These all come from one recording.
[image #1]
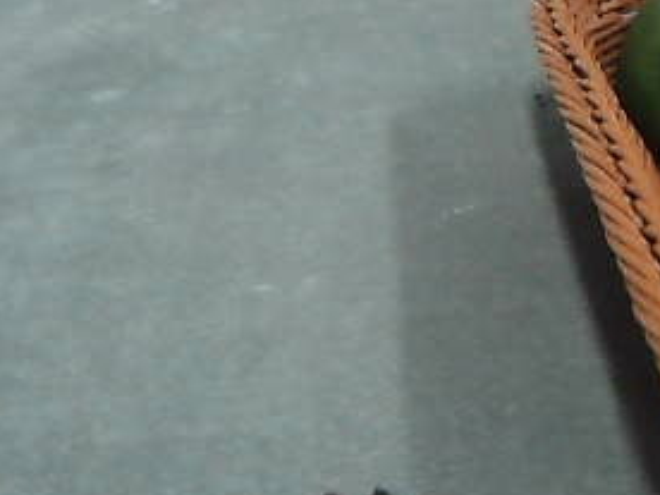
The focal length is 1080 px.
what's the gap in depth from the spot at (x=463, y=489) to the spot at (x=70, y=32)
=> 14.1 in
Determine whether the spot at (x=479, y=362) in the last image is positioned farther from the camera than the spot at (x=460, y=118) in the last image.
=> no
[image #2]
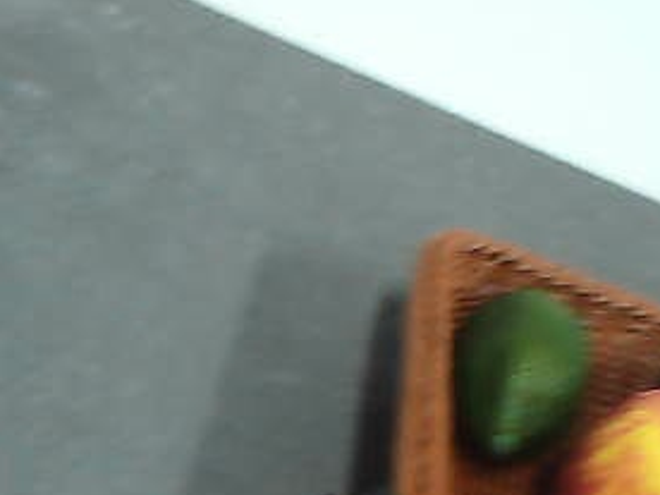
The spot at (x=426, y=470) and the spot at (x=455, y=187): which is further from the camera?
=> the spot at (x=455, y=187)
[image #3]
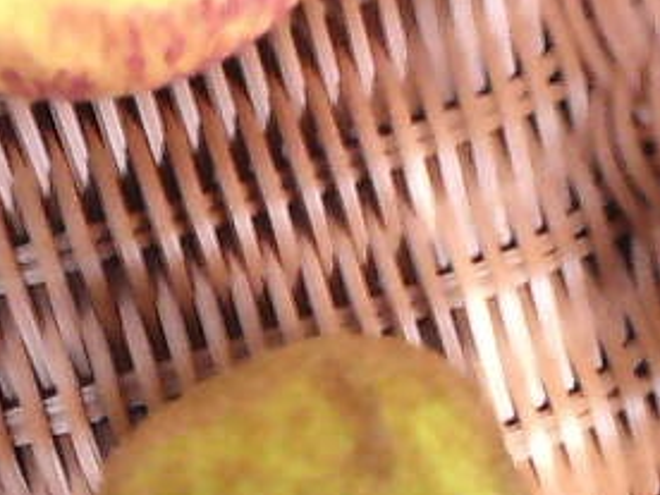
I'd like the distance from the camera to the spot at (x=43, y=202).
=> 6.0 in
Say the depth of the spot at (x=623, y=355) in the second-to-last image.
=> 19.2 in
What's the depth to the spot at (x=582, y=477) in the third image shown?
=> 6.3 in
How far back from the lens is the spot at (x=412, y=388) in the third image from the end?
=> 12.6 in
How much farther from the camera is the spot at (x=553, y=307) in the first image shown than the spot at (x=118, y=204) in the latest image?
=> 7.5 in
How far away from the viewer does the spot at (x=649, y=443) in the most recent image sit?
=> 6.3 in
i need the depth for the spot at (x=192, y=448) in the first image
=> 12.2 in
